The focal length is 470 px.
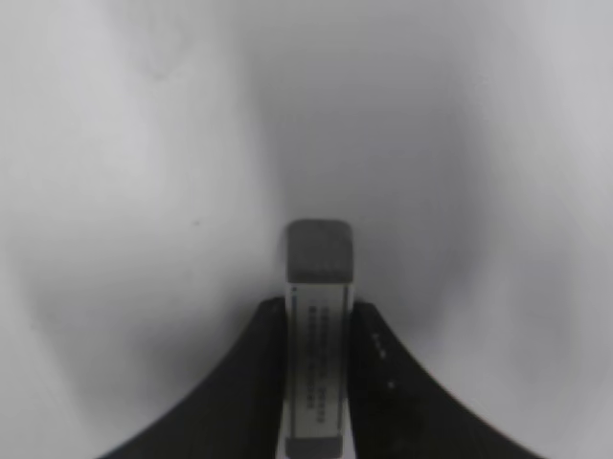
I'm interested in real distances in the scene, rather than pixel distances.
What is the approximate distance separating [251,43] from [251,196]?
32 millimetres

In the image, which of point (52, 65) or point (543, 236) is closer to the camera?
point (52, 65)

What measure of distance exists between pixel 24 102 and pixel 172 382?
74 millimetres

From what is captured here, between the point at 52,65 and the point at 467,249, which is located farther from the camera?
the point at 467,249

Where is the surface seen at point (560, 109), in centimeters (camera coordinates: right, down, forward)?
(5.5, -2.3, 10.3)

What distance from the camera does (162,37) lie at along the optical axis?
9.0cm

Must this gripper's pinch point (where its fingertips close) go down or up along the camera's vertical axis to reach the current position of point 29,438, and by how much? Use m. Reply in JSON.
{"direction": "down", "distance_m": 0.023}

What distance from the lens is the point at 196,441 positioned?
0.210ft

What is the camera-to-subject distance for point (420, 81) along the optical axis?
0.10m

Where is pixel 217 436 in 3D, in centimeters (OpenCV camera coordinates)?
(-1.2, 3.1, 6.6)

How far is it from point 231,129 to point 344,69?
1.03 inches

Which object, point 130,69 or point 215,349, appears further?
point 215,349

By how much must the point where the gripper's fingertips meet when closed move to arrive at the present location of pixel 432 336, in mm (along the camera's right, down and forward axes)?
(30, -3, 4)

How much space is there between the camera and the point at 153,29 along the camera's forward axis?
8.9 centimetres

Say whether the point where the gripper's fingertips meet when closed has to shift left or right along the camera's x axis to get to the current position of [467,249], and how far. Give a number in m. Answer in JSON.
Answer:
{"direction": "right", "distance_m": 0.036}

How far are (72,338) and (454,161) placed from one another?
9.8 centimetres

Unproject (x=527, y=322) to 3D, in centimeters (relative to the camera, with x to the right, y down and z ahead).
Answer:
(5.8, 2.9, 12.5)

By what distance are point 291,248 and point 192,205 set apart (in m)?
0.02

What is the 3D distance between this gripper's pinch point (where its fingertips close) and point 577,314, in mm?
70

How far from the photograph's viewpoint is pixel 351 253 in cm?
10.8

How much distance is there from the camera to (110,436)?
0.13 m

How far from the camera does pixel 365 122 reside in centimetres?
10.0

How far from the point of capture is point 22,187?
0.10m

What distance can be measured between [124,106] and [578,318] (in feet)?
0.41

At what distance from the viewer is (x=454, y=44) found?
3.77 inches
